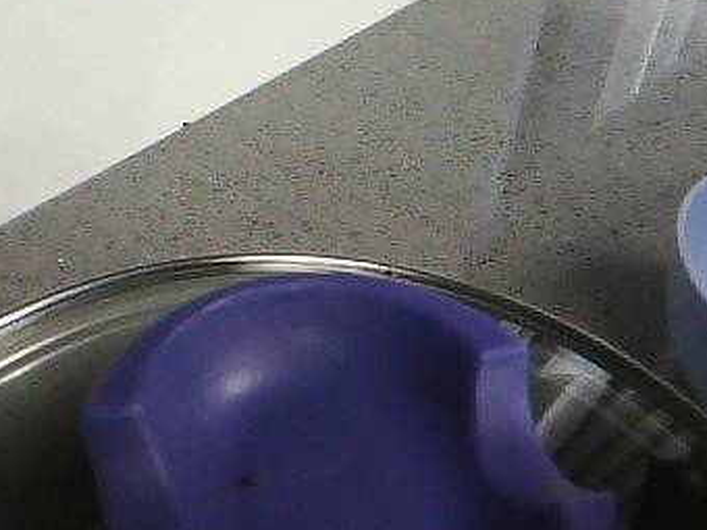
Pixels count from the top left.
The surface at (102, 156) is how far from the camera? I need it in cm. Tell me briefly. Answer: Measured from the camera, the surface at (102, 156) is 47.3 cm away.
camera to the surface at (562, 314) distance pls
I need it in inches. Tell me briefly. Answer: From the viewpoint of this photo, the surface at (562, 314) is 16.7 in away.
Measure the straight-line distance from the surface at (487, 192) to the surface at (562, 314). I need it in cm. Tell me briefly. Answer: The Euclidean distance from the surface at (487, 192) to the surface at (562, 314) measures 8.5 cm.
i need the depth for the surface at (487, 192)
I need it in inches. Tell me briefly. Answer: In camera coordinates, the surface at (487, 192) has a depth of 19.1 in.
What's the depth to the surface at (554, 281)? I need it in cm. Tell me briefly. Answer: Seen from the camera, the surface at (554, 281) lies at a depth of 44.0 cm.
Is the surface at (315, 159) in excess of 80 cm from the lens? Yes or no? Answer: no
